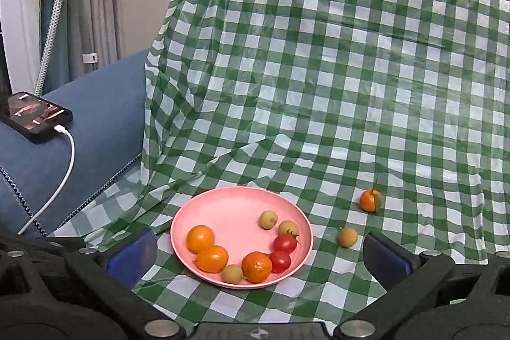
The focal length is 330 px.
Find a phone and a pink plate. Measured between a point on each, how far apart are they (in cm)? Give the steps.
Phone: pixel (30, 117), depth ≈ 38.9 cm
Pink plate: pixel (229, 212), depth ≈ 50.2 cm
Difference in the image plane ≈ 31.3 cm
Depth difference = 50.2 - 38.9 = 11.3 cm
Straight-line distance = √(difference in the image plane² + depth difference²) = √(31.3² + 11.3²) = 33.3 cm
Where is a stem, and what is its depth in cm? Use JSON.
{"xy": [373, 189], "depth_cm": 53.2}
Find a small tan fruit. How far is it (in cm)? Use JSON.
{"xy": [347, 237], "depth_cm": 45.7}
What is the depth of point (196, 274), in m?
0.38
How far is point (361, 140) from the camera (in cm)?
68.5
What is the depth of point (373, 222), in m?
0.51
